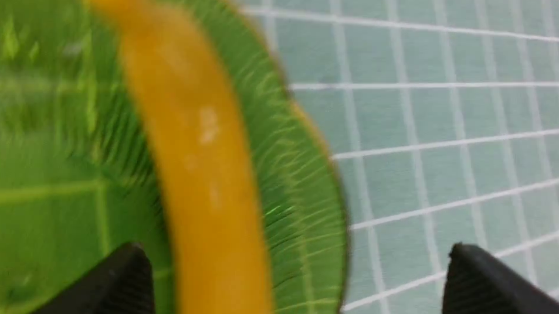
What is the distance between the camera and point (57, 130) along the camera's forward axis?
223mm

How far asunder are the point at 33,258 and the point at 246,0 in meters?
0.176

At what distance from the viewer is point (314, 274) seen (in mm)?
275

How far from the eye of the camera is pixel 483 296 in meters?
0.099

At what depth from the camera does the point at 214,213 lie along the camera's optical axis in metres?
0.222

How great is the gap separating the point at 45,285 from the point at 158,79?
0.095 meters

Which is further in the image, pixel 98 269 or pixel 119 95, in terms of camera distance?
pixel 119 95

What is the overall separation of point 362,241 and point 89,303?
24.6 cm

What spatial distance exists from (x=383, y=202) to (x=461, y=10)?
0.200 metres

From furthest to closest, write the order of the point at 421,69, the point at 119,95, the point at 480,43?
the point at 480,43, the point at 421,69, the point at 119,95

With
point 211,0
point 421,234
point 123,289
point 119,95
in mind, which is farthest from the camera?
point 421,234

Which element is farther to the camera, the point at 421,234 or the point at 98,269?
the point at 421,234

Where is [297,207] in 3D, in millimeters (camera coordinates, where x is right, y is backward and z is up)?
(9, -276, -27)

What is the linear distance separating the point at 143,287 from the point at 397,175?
26.1 cm

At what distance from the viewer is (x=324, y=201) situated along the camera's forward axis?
28.7cm

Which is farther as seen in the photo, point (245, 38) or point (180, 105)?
point (245, 38)

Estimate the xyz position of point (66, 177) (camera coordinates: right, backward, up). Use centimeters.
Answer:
(-8.9, -22.5, -0.9)

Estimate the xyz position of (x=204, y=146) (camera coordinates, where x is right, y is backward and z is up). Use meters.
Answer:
(-0.032, -0.224, 0.004)

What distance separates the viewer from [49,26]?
0.711ft

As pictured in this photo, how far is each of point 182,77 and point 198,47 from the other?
0.018 m

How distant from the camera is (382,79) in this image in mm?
360

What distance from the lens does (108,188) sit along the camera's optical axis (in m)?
0.235

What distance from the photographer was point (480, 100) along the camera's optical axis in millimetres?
425
